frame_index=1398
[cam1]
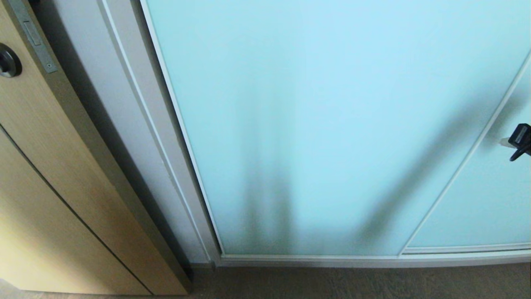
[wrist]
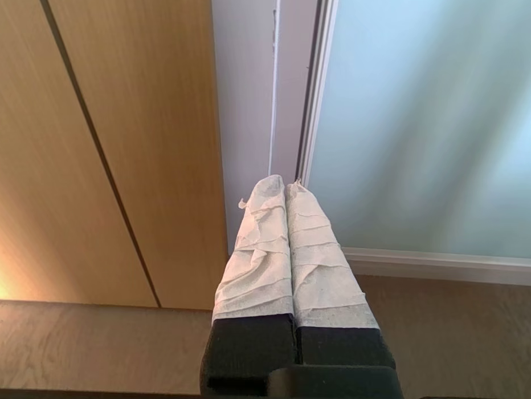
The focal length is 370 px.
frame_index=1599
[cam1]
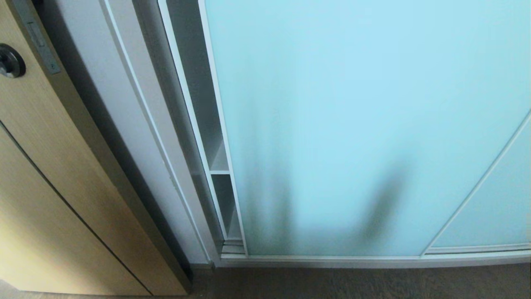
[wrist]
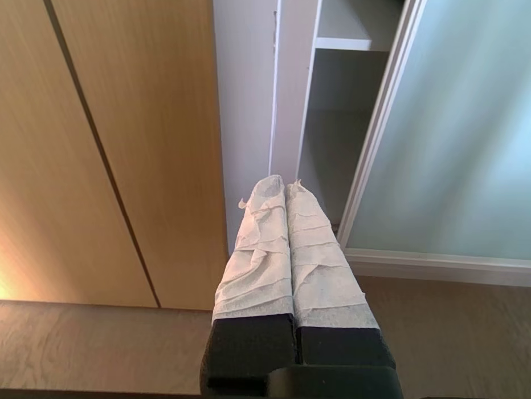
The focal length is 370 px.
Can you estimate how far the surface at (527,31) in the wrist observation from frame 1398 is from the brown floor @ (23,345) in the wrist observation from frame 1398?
Around 41.9 inches
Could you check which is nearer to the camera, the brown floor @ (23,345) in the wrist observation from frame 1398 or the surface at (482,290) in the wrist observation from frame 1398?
The brown floor @ (23,345) in the wrist observation from frame 1398
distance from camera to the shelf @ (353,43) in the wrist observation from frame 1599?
Around 24.2 inches
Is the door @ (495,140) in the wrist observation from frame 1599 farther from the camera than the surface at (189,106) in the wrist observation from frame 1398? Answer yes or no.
Yes
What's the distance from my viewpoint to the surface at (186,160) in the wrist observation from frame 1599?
Around 19.6 inches
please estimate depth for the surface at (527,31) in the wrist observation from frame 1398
Around 20.4 inches
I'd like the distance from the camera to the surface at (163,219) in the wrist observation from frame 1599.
Around 23.3 inches
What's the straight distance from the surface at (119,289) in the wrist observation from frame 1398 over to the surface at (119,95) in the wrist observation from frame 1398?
Around 18.9 inches
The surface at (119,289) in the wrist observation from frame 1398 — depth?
Around 30.0 inches
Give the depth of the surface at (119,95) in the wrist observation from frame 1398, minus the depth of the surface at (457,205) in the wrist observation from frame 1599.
-13.6 inches
